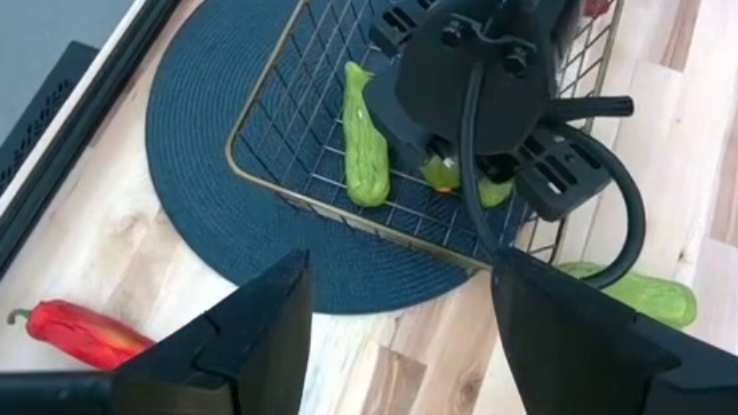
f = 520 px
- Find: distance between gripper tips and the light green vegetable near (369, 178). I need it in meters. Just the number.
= 0.312
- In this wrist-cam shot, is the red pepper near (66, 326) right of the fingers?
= no
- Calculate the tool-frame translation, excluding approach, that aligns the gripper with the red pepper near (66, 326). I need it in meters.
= left by 0.232 and down by 0.183
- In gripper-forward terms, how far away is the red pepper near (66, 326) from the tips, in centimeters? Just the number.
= 23.6
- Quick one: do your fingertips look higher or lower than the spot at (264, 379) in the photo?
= higher
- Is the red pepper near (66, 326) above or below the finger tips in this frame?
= below
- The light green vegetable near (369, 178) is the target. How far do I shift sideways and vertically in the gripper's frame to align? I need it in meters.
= right by 0.001 and down by 0.086
